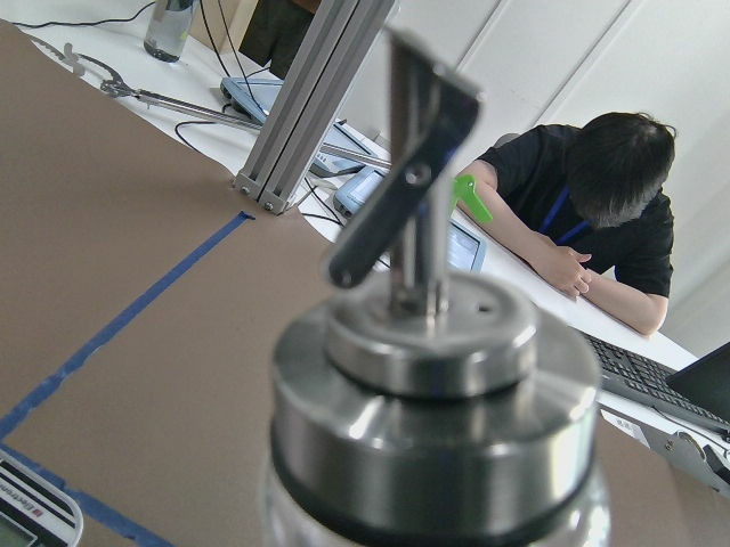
[request] Quick one: depth of point 431,231?
[reply] 152 millimetres.
[request] Quick one: depth of point 632,525?
[reply] 543 millimetres.
[request] Quick one: depth of point 160,29?
[reply] 978 millimetres.
[request] Quick one: depth of point 460,503?
[reply] 131 millimetres.
[request] Quick one: depth of point 471,501?
[reply] 132 millimetres.
[request] Quick one: depth of point 554,342?
[reply] 177 millimetres.
